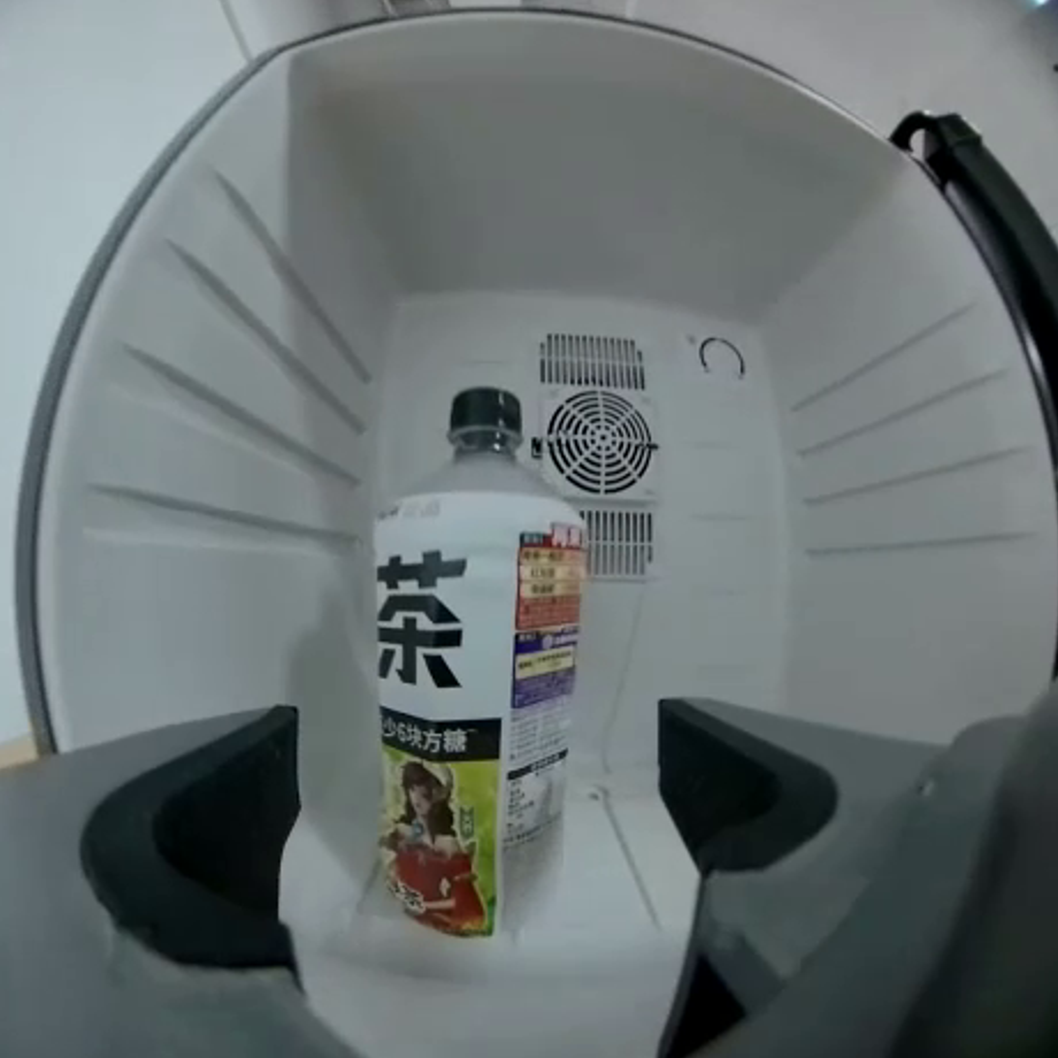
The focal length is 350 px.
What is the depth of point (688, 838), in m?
0.070
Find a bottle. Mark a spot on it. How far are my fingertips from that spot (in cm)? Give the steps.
Where the fingertips would meet: at (509, 701), depth ≈ 11.0 cm
Bottle: at (463, 698), depth ≈ 9.9 cm
Ahead = object depth - fingertip depth = 9.9 - 11.0 = -1.1 cm
Right of the fingertips ≈ -1.5 cm
Down from the fingertips ≈ -0.6 cm
Straight-line distance = √(ahead² + right² + down²) = √((-1.1)² + (-1.5)² + (-0.6)²) = 2.0 cm
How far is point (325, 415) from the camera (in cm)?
18.7
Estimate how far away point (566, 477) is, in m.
0.246
